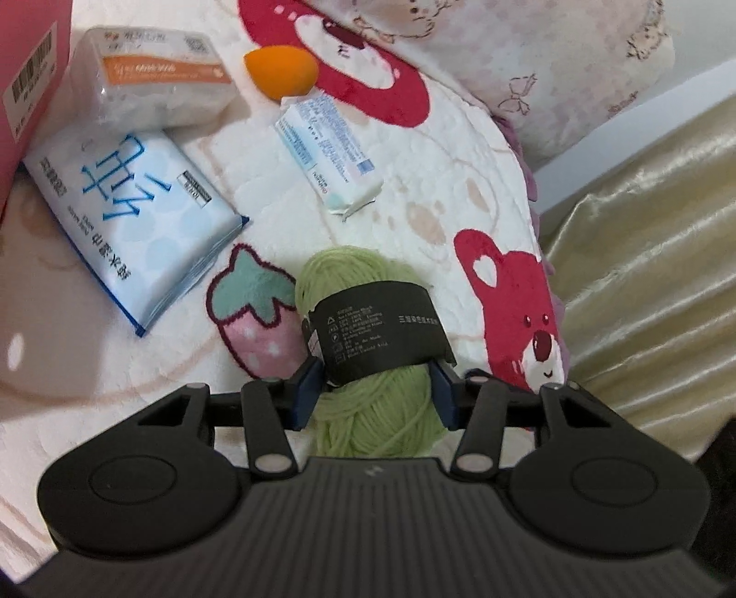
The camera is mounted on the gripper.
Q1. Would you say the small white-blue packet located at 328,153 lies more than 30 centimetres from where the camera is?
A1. no

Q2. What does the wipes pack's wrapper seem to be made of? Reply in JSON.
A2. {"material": "plastic"}

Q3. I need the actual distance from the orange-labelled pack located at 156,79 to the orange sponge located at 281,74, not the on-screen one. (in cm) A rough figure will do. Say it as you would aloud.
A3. nine centimetres

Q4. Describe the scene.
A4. A black gripper is positioned around a skein of light green yarn with a black label, on a white quilted cover decorated with a strawberry and red bears. Nearby are a blue and white pack, a small white packet, an orange sponge-like item and a clear pack with an orange label. A shiny beige curtain hangs on the right.

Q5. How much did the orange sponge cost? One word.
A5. Unknown

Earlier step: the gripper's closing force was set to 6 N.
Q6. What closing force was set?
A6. The closing force was set to 6 N.

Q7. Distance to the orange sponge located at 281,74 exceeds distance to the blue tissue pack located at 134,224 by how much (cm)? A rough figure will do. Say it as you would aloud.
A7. five centimetres

